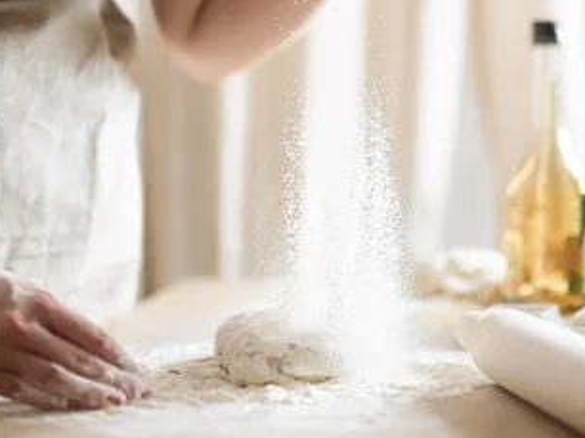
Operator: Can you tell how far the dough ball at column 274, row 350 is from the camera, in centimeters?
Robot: Looks like 127.4 cm.
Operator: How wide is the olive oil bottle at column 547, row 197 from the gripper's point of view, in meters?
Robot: 0.074 m or so.
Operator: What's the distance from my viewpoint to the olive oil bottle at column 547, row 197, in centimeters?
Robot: The camera is 175.0 cm from the olive oil bottle at column 547, row 197.
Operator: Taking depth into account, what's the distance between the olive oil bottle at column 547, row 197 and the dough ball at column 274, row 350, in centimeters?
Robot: Around 54.1 cm, point to point.
